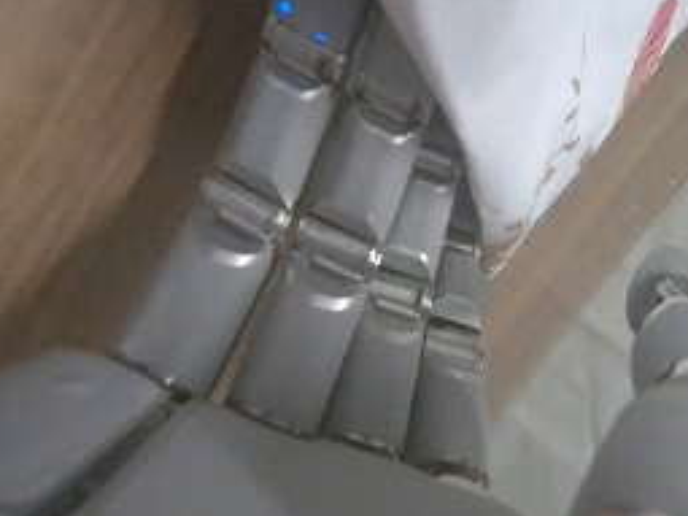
I want to know how far the surface at (95, 247) is from the camera. Answer in cm.
13.7

For this image, determine the depth of the surface at (627, 225). Answer in cm.
46.6

Is the surface at (47, 120) or is the surface at (527, 282) the farther one from the camera?
surface at (527, 282)

